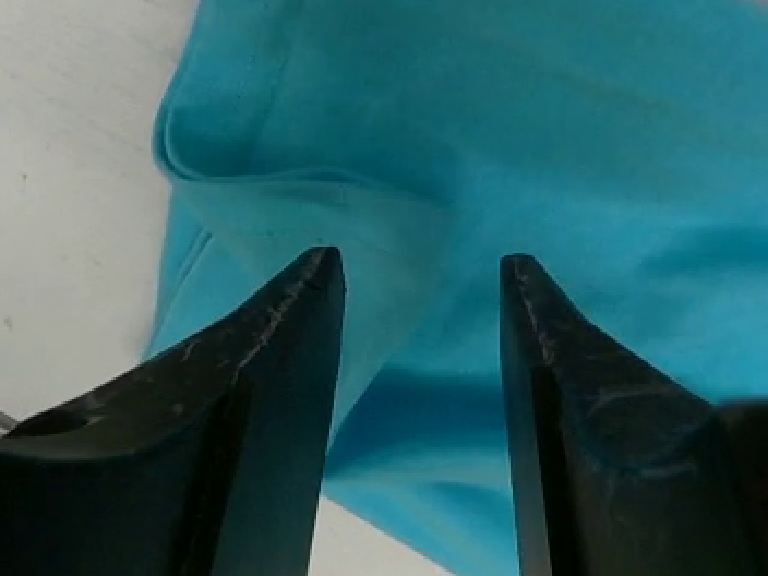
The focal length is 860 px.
<question>How far do I shift left or right to line up with the teal cloth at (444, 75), in mm? Positive means left.</question>
<answer>-4</answer>
<question>how far forward must the claw go to be level with the teal cloth
Answer in mm.</question>
<answer>38</answer>
